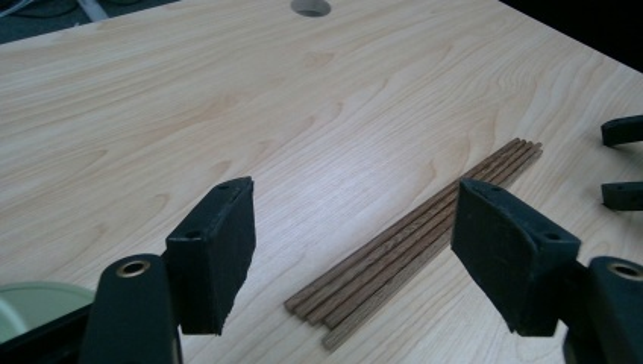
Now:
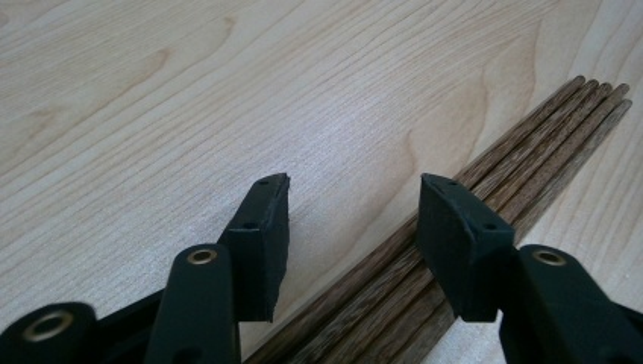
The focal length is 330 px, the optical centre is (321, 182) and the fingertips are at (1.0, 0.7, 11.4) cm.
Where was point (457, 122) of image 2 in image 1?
[455, 156]
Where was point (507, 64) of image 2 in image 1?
[480, 130]
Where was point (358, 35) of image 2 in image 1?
[404, 113]
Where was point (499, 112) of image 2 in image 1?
[476, 153]
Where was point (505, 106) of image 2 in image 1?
[479, 150]
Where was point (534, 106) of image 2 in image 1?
[494, 151]
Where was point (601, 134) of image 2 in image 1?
[526, 164]
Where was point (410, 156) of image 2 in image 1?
[432, 171]
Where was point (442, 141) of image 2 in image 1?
[448, 164]
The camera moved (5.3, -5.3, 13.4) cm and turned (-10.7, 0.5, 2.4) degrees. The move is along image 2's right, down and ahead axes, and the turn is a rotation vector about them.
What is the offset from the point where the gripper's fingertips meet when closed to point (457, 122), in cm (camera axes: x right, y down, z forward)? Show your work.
Match in image 1: (455, 156)
Lens distortion: small
Without the rotation = (455, 156) rotated by (10.7, -0.5, -2.4) degrees = (454, 87)
Shift in y = 87 - 122 = -35 px
Pixels from centre = 87 - 182 = -95 px
Depth = (focal length * move down - pixels from centre * move ahead) / shift = (330 * (-5.3) - (-95) * 13.4) / (-35) = (-1749 - (-1273)) / (-35) = -476 / (-35) = 13.6 cm
Right of the camera = (x - centre x) * depth / focal length = (457 - 321) * 13.6 / 330 = 5.6 cm
Down from the camera = (y - centre y) * depth / focal length = (122 - 182) * 13.6 / 330 = -2.5 cm
From the fingertips = (right, down, depth) - fingertips = (5.6, -2.5, 13.6) - (1.0, 0.7, 11.4) = (4.6, -3.2, 2.2) cm
Would the fingertips close on that exact spot? no
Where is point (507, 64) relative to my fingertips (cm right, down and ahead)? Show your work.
Match in image 1: (480, 130)
Lens distortion: small
Without the rotation = (480, 130) rotated by (10.7, -0.5, -2.4) degrees = (481, 57)
Shift in x = 481 - 507 = -26 px
Pixels from centre = 481 - 321 = 160 px
Depth = (focal length * move right - pixels from centre * move ahead) / shift = (330 * 5.3 - 160 * 13.4) / (-26) = (1749 - 2144) / (-26) = -395 / (-26) = 15.2 cm
Right of the camera = (x - centre x) * depth / focal length = (507 - 321) * 15.2 / 330 = 8.6 cm
Down from the camera = (y - centre y) * depth / focal length = (64 - 182) * 15.2 / 330 = -5.4 cm
From the fingertips = (right, down, depth) - fingertips = (8.6, -5.4, 15.2) - (1.0, 0.7, 11.4) = (7.6, -6.1, 3.8) cm
Would the fingertips close on that exact spot? no
